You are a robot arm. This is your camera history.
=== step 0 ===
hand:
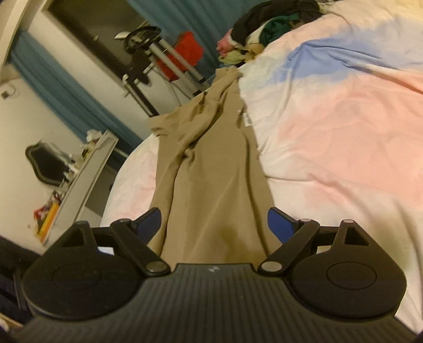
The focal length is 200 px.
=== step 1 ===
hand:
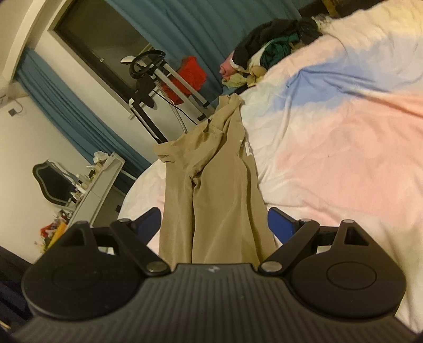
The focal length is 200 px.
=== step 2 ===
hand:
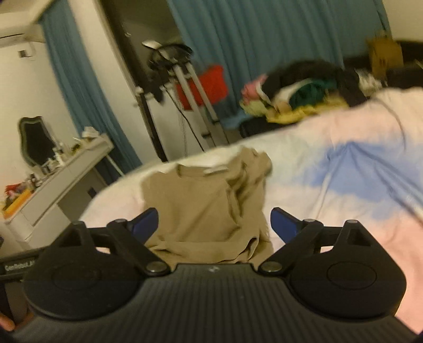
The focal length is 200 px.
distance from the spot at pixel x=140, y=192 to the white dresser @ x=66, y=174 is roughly 98.6 cm
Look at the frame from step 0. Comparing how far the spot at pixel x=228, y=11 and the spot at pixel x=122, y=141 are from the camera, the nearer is the spot at pixel x=228, y=11.
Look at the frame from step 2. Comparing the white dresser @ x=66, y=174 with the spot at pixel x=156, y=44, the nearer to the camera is the spot at pixel x=156, y=44.
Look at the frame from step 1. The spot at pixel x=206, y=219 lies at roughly 30.3 cm from the camera.
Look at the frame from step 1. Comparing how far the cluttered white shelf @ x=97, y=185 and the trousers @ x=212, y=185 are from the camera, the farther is the cluttered white shelf.
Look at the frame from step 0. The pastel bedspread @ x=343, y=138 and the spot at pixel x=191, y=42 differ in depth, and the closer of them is the pastel bedspread @ x=343, y=138.
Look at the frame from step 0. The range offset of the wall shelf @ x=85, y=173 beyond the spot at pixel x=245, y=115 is 88.7 cm.
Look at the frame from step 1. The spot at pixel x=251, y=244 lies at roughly 20.9 cm from the camera.
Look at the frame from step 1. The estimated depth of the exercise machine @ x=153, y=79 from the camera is 107.0 cm.
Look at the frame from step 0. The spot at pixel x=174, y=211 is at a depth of 30.1 cm.
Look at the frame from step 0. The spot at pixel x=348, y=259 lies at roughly 5.0 cm from the camera.
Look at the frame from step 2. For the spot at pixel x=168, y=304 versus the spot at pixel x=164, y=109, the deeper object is the spot at pixel x=164, y=109.
